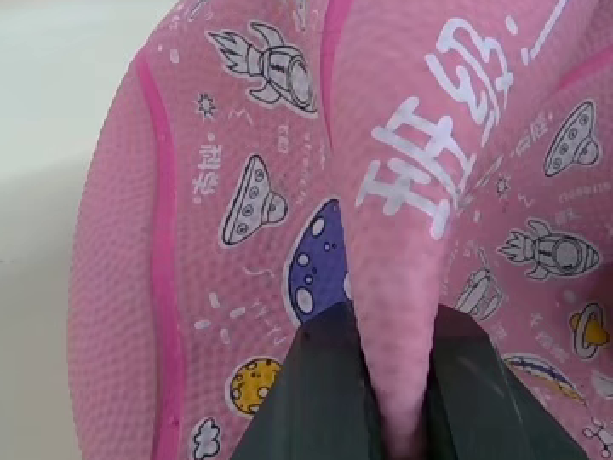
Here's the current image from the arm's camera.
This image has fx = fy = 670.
What's the camera depth reading for pixel (392, 200)?
A. 3.8 centimeters
B. 25.6 centimeters
C. 7.2 centimeters
D. 13.5 centimeters
C. 7.2 centimeters
What's the camera depth reading for pixel (426, 288)?
A. 6.9 centimeters
B. 4.8 centimeters
A. 6.9 centimeters
What's the camera depth reading for pixel (106, 363)?
A. 42.3 centimeters
B. 79.5 centimeters
C. 22.5 centimeters
D. 12.0 centimeters
D. 12.0 centimeters
What's the camera depth reading for pixel (247, 235)?
A. 12.1 centimeters
B. 28.6 centimeters
C. 18.6 centimeters
A. 12.1 centimeters
What's the camera depth reading for pixel (319, 94)?
A. 2.7 centimeters
B. 5.8 centimeters
C. 8.6 centimeters
D. 4.0 centimeters
C. 8.6 centimeters
What's the camera depth reading for pixel (550, 278)?
A. 5.1 centimeters
B. 15.4 centimeters
C. 26.7 centimeters
D. 8.8 centimeters
B. 15.4 centimeters
